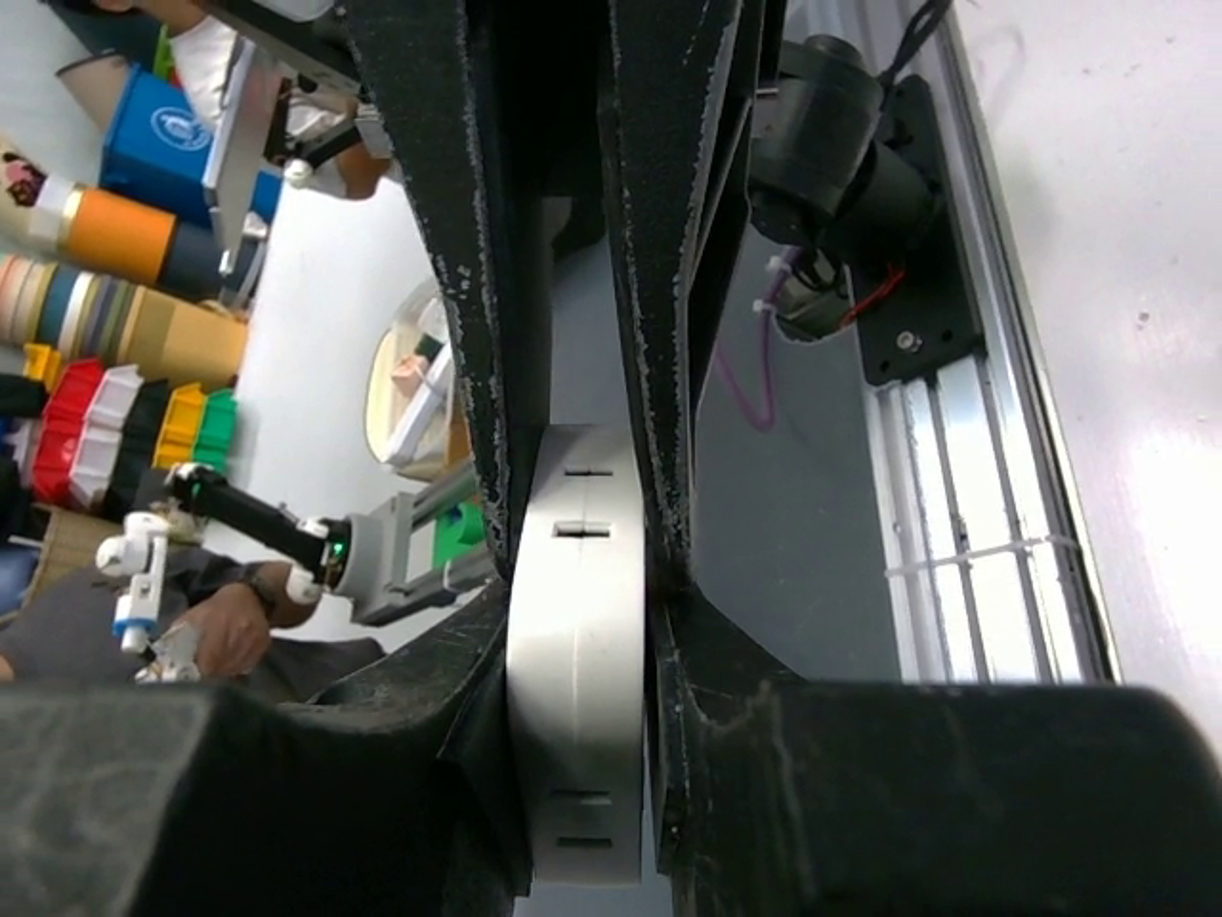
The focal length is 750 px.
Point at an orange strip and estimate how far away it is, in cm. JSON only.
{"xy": [117, 234], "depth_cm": 216.3}
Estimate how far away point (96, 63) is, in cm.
225.3
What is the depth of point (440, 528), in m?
0.94
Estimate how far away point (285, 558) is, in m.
1.07
